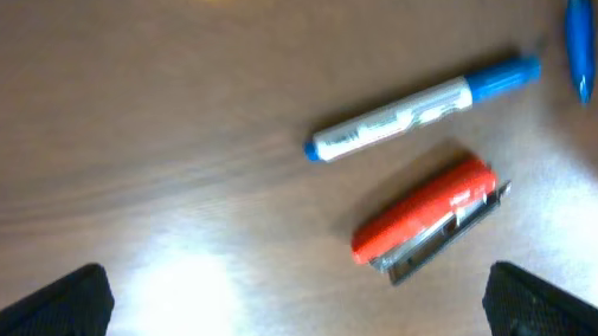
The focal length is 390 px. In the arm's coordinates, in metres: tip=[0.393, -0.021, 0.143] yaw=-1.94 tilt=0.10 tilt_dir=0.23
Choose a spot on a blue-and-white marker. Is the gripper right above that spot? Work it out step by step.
Blue-and-white marker: at (448, 98)
Going straight down, the gripper lands at: (315, 109)
Gap right in the picture ≈ 0.076 m
Gap up in the picture ≈ 0.012 m
Picture right, in the arm's axes = (cos(yaw), sin(yaw)) = (cos(-1.94), sin(-1.94)) = (-0.361, -0.933)
Picture up, in the arm's axes = (-sin(yaw), cos(yaw)) = (0.933, -0.361)
Move = gap right * picture right + gap up * picture up = 0.076 * (-0.361, -0.933) + 0.012 * (0.933, -0.361) = (-0.016, -0.075) m
Goal = tip + move = (0.393, -0.021) + (-0.016, -0.075) = (0.377, -0.096) m
Length of the move = sqrt((-0.016)^2 + (-0.075)^2) = 0.077 m
Lined up (within 0.02 m)? 0.077 >= 0.02, so no
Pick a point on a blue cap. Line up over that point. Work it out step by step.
Blue cap: at (506, 78)
Going straight down, the gripper lands at: (315, 109)
Gap right in the picture ≈ 0.106 m
Gap up in the picture ≈ 0.024 m
Picture right, in the arm's axes = (cos(yaw), sin(yaw)) = (cos(-1.94), sin(-1.94)) = (-0.361, -0.933)
Picture up, in the arm's axes = (-sin(yaw), cos(yaw)) = (0.933, -0.361)
Move = gap right * picture right + gap up * picture up = 0.106 * (-0.361, -0.933) + 0.024 * (0.933, -0.361) = (-0.016, -0.108) m
Goal = tip + move = (0.393, -0.021) + (-0.016, -0.108) = (0.377, -0.129) m
Length of the move = sqrt((-0.016)^2 + (-0.108)^2) = 0.109 m
Lined up before moving (within 0.02 m)? 0.109 >= 0.02, so no
